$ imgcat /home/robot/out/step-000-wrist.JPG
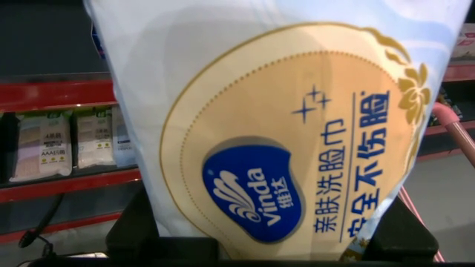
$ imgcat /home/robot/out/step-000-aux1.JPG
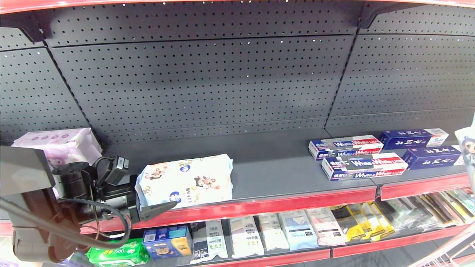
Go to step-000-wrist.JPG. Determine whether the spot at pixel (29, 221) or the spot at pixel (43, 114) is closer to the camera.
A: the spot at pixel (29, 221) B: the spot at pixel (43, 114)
B

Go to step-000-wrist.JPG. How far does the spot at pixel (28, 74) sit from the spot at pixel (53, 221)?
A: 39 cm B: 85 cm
B

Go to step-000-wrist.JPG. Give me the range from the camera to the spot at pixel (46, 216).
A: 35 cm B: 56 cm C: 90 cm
C

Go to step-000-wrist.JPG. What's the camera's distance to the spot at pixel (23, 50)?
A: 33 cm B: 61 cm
A

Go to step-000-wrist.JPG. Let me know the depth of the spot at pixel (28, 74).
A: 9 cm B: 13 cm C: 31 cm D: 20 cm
C

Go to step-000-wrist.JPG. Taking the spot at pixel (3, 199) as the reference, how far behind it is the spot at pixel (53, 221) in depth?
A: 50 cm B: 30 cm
B

